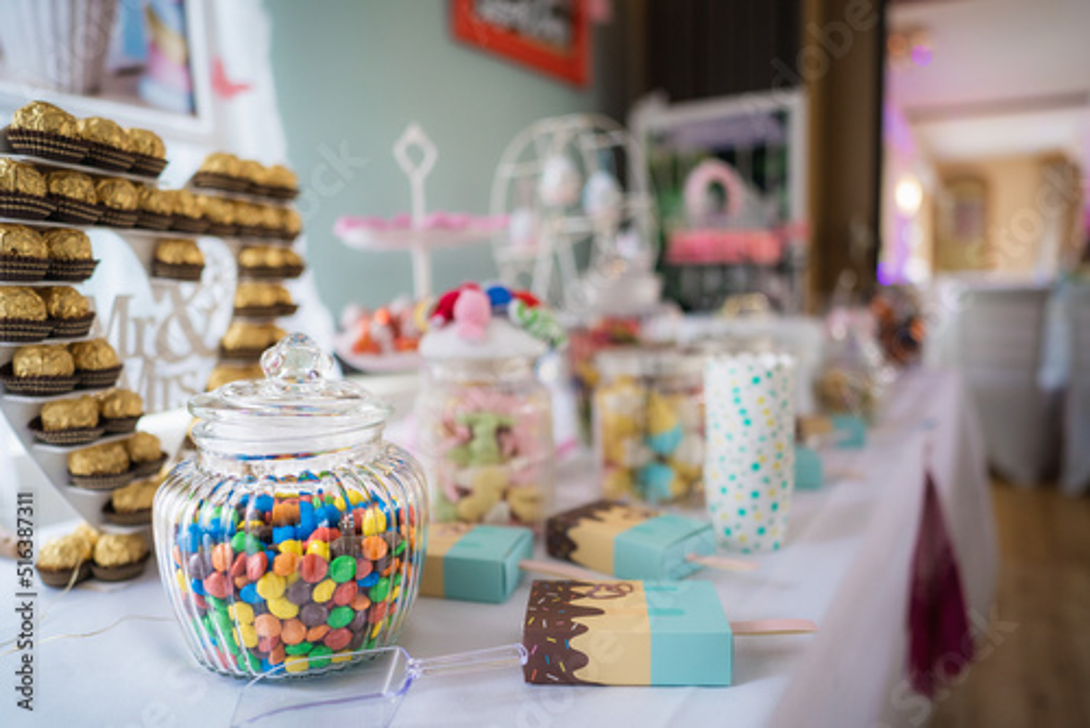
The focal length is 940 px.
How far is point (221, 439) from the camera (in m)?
0.56
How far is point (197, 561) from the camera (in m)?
0.55
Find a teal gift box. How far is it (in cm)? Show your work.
Pixel: (474, 561)
Edge pixels: (424, 569), (533, 550)
Size in the image = √((533 − 424)² + (569 − 550)²) = 111 px
Actual size ≈ 7.9 cm
Depth = focal length × actual size / size in the image = 940 × 7.9 / 111 = 66.9 cm
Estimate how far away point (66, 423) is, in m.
0.66
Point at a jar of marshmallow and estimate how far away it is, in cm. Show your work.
Pixel: (487, 408)
Edge pixels: (485, 288), (489, 522)
Size in the image = √((489 − 485)² + (522 − 288)²) = 234 px
Actual size ≈ 19.4 cm
Depth = focal length × actual size / size in the image = 940 × 19.4 / 234 = 77.9 cm
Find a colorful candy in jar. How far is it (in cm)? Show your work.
Pixel: (288, 522)
Edge pixels: (275, 674), (306, 338)
Size in the image = √((306 − 275)² + (674 − 338)²) = 337 px
Actual size ≈ 19.9 cm
Depth = focal length × actual size / size in the image = 940 × 19.9 / 337 = 55.5 cm
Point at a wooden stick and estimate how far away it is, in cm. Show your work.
Pixel: (772, 626)
Edge pixels: (731, 628), (816, 626)
Size in the image = √((816 − 731)² + (628 − 626)²) = 85 px
Actual size ≈ 5.4 cm
Depth = focal length × actual size / size in the image = 940 × 5.4 / 85 = 59.7 cm
